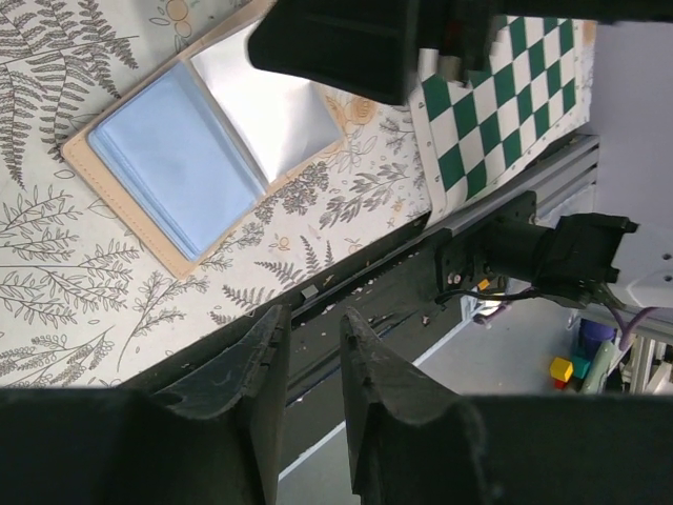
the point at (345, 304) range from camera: 39 cm
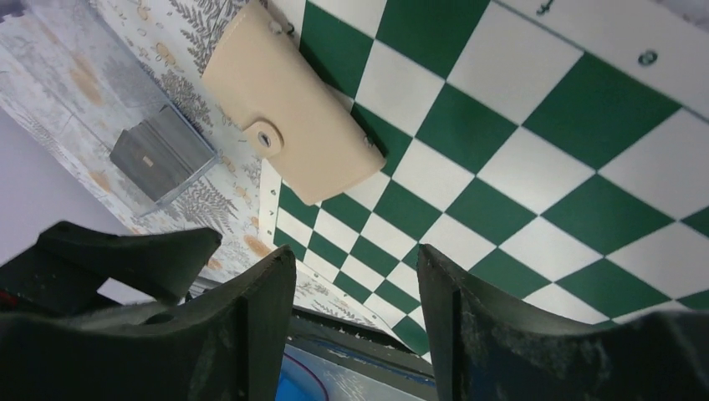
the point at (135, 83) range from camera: 30 cm
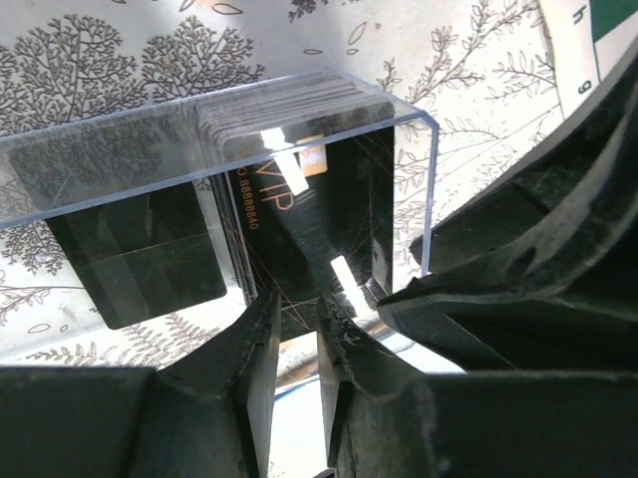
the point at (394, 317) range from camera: 13 cm
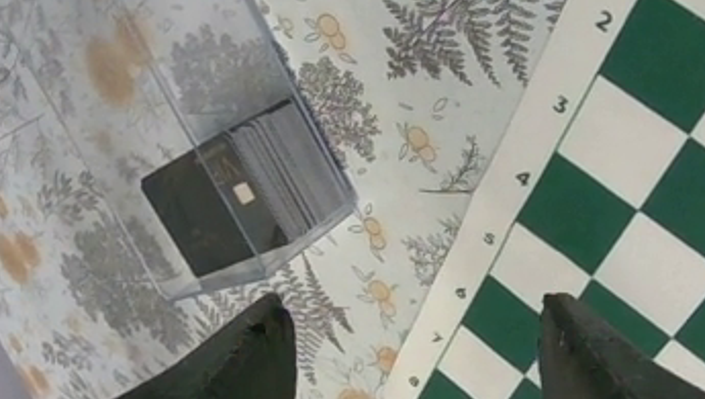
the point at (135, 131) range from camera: 51 cm
